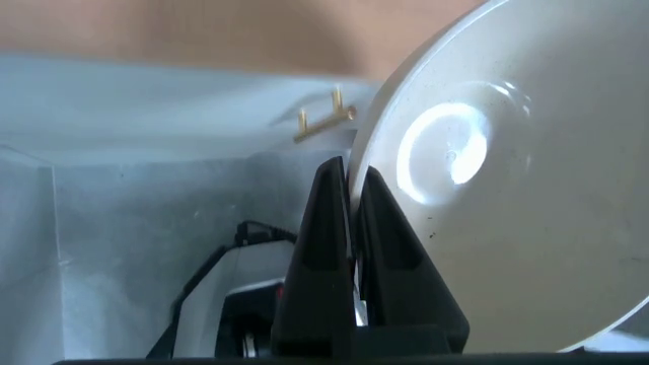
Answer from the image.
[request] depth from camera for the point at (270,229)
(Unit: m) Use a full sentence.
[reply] The range from the camera to the point at (270,229) is 0.777 m.
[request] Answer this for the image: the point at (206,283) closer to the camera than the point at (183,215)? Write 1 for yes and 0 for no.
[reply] 1
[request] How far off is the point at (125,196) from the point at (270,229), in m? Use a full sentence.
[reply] From the point at (270,229) to the point at (125,196) it is 0.377 m.
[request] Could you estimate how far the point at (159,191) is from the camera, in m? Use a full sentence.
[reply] The picture puts the point at (159,191) at a depth of 0.850 m.
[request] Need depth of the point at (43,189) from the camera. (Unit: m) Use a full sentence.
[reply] From the viewpoint of this photo, the point at (43,189) is 0.686 m away.
